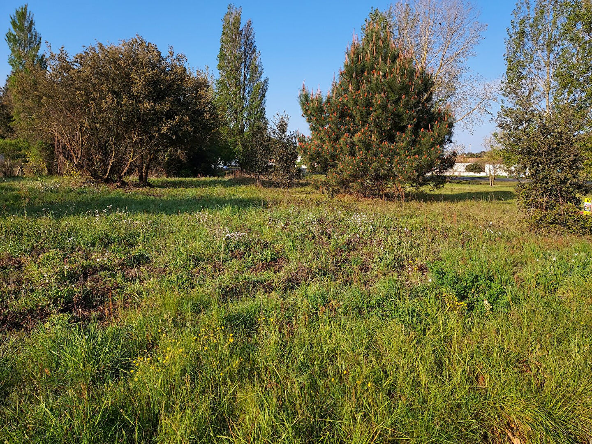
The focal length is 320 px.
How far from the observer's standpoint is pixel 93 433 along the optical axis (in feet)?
5.78

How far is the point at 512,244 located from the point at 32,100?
19053 mm

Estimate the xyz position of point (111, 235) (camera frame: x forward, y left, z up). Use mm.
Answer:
(5324, 3115, -233)

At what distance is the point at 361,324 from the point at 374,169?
9.21 m

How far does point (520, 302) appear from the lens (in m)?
3.32

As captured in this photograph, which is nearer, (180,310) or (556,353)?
(556,353)

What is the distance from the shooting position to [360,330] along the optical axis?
2.76 metres

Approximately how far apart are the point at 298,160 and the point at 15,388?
15.4m

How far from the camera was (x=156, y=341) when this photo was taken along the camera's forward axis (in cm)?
270

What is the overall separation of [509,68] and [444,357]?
64.3 ft

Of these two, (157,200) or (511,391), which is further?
(157,200)

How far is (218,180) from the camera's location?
2088cm

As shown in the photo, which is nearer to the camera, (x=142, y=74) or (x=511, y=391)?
(x=511, y=391)

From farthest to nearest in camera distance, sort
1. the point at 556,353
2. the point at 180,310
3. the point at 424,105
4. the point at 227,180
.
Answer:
1. the point at 227,180
2. the point at 424,105
3. the point at 180,310
4. the point at 556,353

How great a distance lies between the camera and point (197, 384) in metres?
2.17

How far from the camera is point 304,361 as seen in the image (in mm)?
2424

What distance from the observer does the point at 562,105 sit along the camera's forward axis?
484 inches

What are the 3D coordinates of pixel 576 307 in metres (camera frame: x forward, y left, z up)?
(3.16, -2.81, -0.86)

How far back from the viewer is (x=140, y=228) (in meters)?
5.86

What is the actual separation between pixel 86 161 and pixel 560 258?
16144 millimetres

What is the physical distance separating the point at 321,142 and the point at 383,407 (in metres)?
11.7

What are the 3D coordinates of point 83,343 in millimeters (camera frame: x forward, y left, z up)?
(2488, 1680, -959)

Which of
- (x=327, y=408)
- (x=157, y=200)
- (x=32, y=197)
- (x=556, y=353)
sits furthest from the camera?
(x=157, y=200)
